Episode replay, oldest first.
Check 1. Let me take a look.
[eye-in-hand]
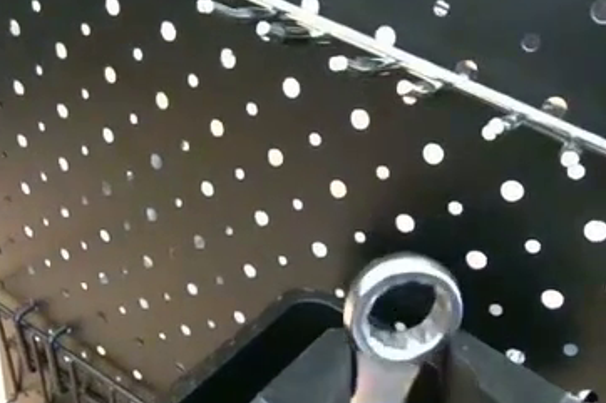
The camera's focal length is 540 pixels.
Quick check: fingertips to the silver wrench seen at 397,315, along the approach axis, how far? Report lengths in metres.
approximately 0.006 m

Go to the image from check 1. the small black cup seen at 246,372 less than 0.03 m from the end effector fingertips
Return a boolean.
false

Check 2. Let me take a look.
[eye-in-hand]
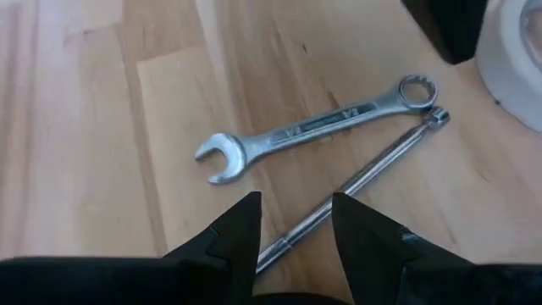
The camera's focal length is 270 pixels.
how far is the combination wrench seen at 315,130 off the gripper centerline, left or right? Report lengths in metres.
right by 0.012 m

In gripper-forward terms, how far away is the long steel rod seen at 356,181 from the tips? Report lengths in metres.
approximately 0.026 m

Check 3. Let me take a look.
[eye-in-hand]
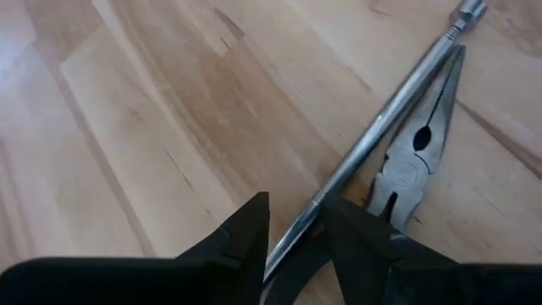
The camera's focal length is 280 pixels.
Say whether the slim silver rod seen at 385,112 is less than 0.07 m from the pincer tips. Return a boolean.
true

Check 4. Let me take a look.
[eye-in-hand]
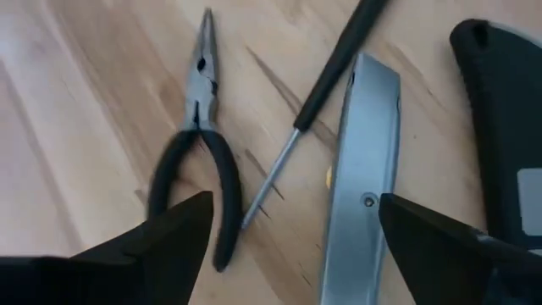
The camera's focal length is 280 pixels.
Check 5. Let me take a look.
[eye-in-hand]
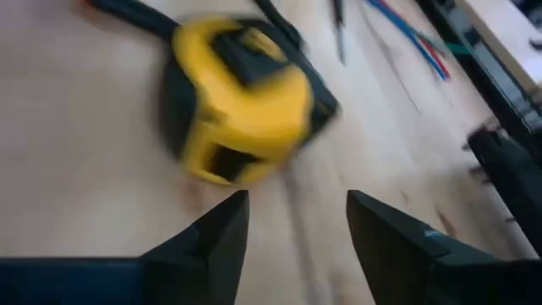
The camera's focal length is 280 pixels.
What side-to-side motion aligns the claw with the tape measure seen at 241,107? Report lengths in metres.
left by 0.023 m

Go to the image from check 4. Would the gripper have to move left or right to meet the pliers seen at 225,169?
left

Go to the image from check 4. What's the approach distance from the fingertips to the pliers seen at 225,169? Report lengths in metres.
approximately 0.044 m

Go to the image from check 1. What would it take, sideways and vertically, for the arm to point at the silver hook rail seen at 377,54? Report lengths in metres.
left by 0.002 m, up by 0.055 m

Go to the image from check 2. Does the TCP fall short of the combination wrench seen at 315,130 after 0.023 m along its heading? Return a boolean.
true

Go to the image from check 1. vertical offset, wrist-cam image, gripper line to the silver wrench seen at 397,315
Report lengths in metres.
up by 0.004 m

